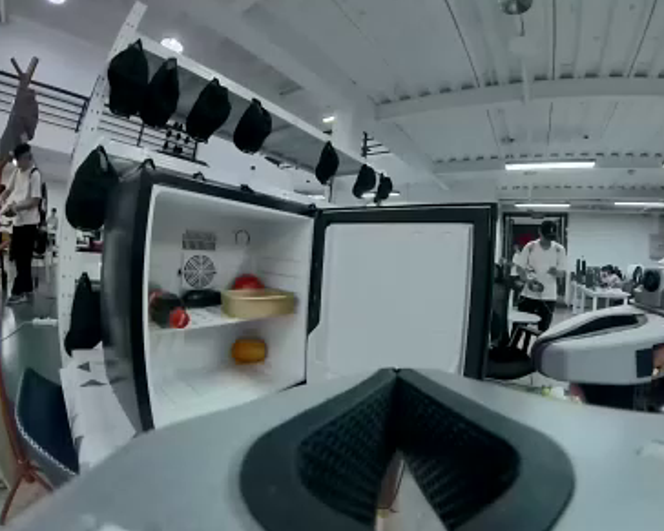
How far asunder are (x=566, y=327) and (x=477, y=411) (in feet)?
0.525

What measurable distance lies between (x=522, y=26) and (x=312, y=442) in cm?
218.8

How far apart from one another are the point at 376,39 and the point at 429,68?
24.06 inches

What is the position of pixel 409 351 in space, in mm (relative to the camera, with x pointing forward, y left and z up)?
(514, -145, -170)

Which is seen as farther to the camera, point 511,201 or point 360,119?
point 511,201

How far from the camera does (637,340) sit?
102mm

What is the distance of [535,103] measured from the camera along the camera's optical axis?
1922mm

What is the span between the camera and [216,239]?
2.390 feet

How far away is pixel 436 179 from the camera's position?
12.555ft

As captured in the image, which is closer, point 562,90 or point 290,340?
point 290,340

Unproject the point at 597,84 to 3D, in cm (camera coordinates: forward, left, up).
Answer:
(143.3, -233.4, 163.8)

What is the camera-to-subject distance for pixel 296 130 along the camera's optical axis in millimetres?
1627

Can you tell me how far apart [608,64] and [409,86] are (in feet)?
6.511

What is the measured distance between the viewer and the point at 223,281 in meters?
0.752

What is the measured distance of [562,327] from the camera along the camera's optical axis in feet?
0.523

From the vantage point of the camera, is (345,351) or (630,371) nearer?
(630,371)

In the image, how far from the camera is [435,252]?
475mm
